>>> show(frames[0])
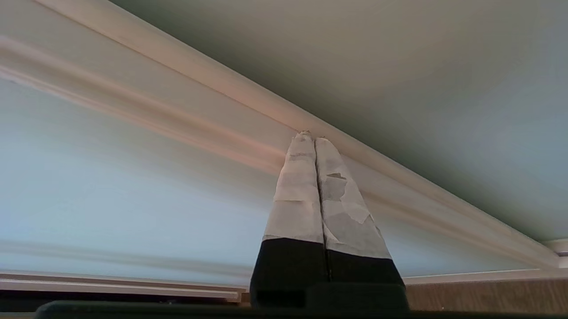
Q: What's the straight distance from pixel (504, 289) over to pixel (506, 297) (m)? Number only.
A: 0.014
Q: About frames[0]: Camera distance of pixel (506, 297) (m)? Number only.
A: 0.568
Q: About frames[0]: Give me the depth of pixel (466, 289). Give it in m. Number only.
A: 0.624
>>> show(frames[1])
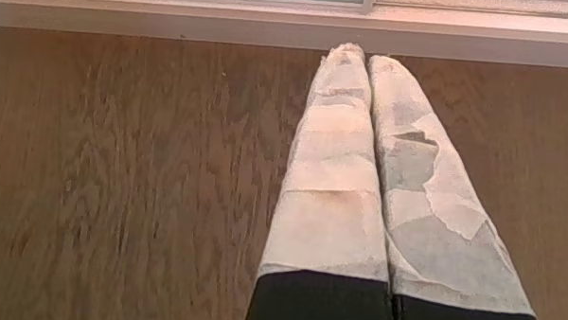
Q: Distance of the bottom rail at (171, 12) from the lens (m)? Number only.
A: 0.790
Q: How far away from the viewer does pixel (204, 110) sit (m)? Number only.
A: 0.804
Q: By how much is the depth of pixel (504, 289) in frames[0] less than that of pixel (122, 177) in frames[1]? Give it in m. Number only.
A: 0.201
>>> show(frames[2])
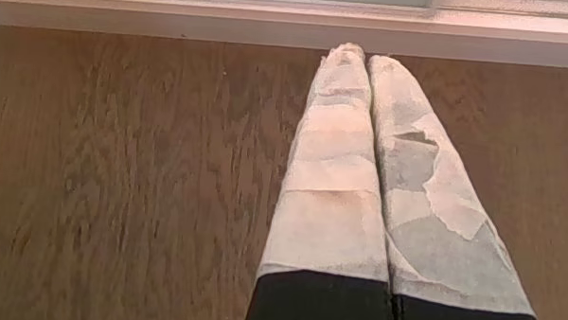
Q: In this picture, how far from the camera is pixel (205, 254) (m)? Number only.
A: 0.739
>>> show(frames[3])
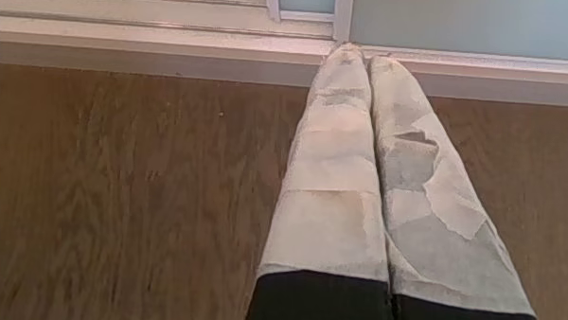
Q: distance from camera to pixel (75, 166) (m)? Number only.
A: 0.775
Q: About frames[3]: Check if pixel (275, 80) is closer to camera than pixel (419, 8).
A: No
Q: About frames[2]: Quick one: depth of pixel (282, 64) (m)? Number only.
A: 0.823
